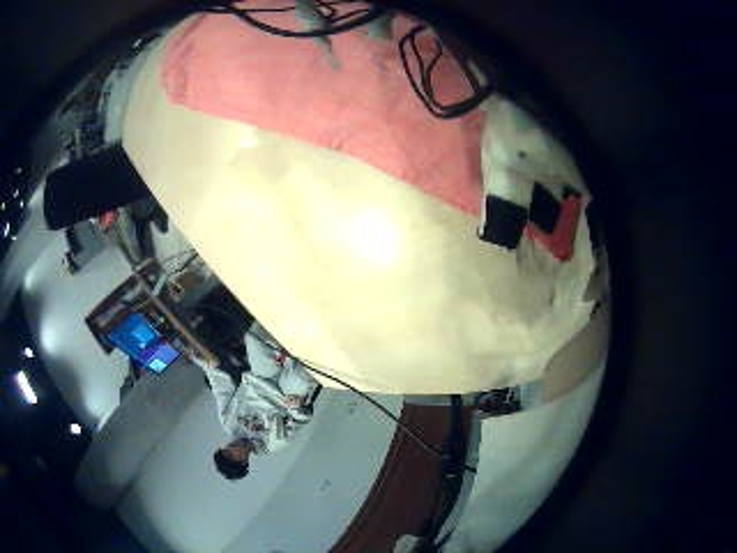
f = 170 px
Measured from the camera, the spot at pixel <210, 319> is 182 cm away.
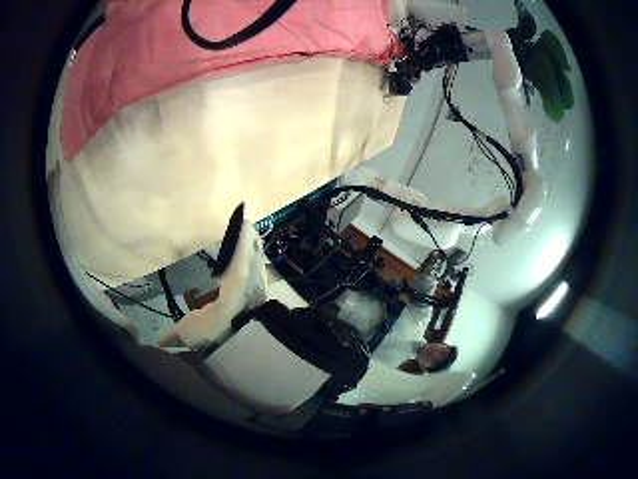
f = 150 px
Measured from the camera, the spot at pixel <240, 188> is 22 cm away.
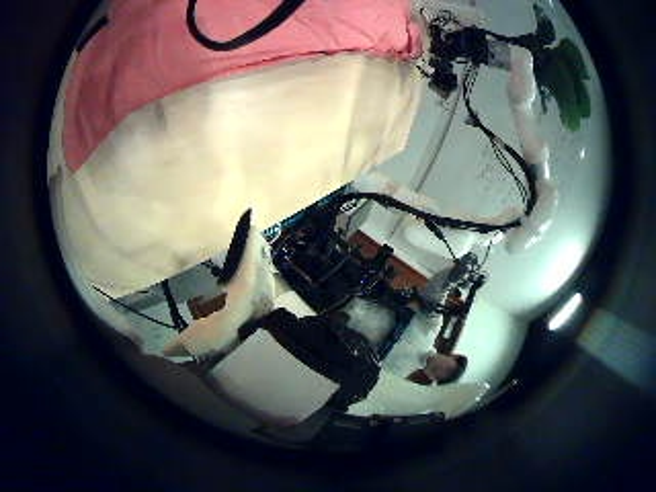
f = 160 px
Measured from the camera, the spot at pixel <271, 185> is 24 cm away.
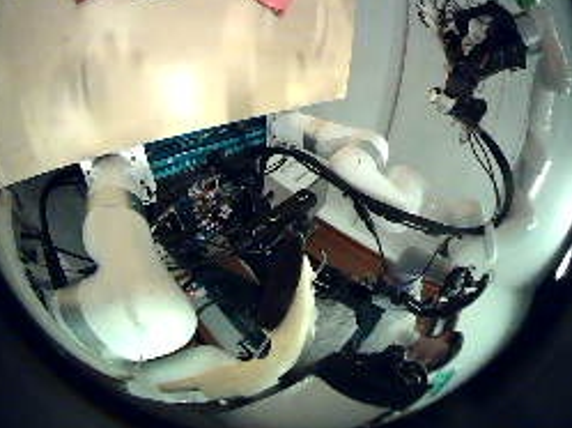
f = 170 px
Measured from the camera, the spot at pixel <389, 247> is 153 cm away.
